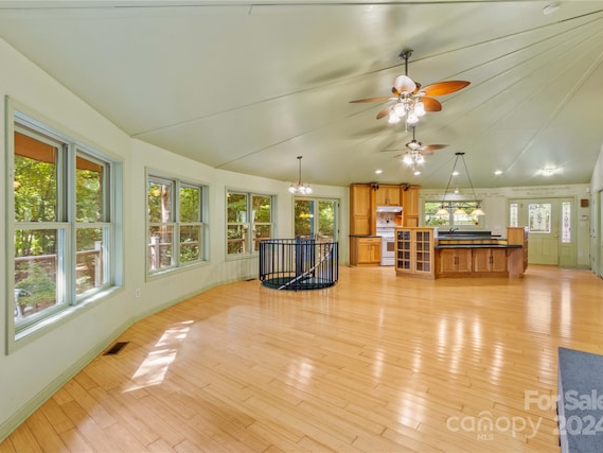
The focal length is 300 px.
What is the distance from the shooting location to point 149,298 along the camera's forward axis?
14.0 feet

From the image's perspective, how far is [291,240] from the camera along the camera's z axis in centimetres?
722

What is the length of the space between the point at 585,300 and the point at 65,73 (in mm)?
7552

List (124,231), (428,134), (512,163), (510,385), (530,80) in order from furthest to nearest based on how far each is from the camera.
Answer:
1. (512,163)
2. (428,134)
3. (530,80)
4. (124,231)
5. (510,385)

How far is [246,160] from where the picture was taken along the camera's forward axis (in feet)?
19.7

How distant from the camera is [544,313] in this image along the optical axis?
4378 mm

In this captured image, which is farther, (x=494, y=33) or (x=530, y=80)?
(x=530, y=80)

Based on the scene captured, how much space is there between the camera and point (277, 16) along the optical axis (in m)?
2.25

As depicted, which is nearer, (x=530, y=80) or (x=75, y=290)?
(x=75, y=290)

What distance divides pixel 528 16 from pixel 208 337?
4.57 m

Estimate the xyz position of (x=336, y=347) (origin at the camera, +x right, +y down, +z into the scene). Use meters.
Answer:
(0.36, 1.27, 3.17)

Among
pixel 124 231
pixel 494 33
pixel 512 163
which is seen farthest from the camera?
pixel 512 163

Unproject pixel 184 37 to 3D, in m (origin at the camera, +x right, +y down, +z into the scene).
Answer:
(-0.90, -1.46, 2.30)

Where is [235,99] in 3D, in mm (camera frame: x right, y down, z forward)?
(-781, -1506, 3531)

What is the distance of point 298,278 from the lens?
6207 millimetres

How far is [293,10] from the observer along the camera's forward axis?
7.20 feet

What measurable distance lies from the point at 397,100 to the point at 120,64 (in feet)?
8.23

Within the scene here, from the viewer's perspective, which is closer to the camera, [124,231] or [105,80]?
[105,80]

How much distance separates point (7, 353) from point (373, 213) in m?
8.74

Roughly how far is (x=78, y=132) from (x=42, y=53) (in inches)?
30.2

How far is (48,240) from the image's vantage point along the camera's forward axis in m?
2.51

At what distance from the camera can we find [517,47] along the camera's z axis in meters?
3.41

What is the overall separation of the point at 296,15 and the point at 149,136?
267 centimetres
